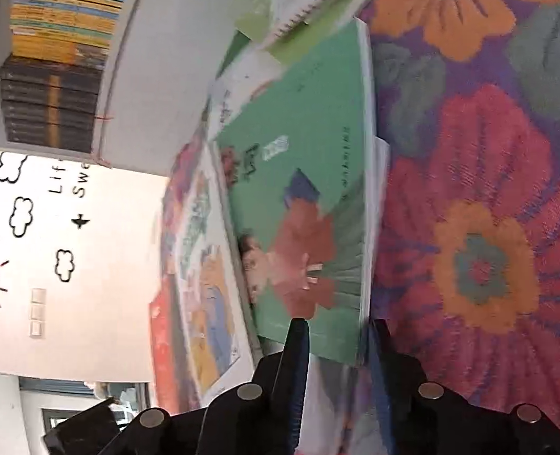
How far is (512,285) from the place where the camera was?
0.08m

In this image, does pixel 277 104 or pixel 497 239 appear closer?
pixel 497 239

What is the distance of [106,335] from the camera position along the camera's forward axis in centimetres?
142.6

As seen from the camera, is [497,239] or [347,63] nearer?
[497,239]

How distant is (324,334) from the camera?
140 mm

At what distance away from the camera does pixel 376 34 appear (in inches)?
5.88

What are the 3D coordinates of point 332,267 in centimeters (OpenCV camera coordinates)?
(2.3, 1.8, 14.3)

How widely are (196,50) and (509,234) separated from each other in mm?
485

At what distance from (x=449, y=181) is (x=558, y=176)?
4.1 centimetres

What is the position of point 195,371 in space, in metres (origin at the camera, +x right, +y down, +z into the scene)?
(-0.086, 0.137, 0.286)

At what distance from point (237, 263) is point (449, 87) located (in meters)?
0.16

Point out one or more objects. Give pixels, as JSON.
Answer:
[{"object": "white bookshelf", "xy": [62, 33]}]

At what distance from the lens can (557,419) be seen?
0.180 ft

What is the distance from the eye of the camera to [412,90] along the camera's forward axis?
0.407 ft

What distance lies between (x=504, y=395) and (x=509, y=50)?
0.12 meters

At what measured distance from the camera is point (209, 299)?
0.25m

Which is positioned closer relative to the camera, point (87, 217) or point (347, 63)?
point (347, 63)

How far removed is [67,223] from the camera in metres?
1.53
